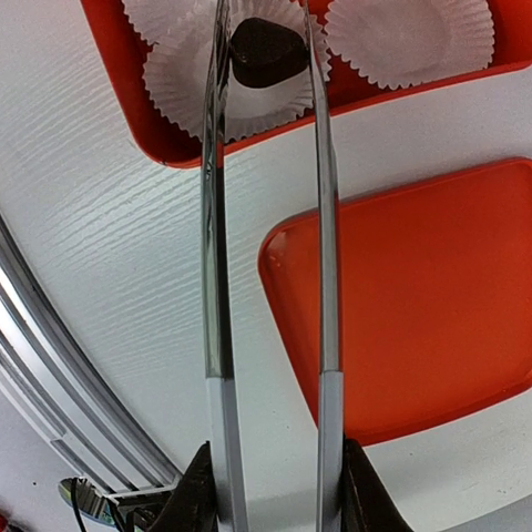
<question>Which side of the gripper, left or right, faces away from the white paper cup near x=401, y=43 in the camera image?
a: right
b: left</question>
<answer>b</answer>
<question>In the picture, is moving to the white paper cup from the centre a move towards or away from the right edge?
a: towards
b: away from</question>
<answer>a</answer>
<question>If you read the photo like a line of English text, does the orange square lid come before or after the middle?
a: before
b: after</question>
<answer>b</answer>
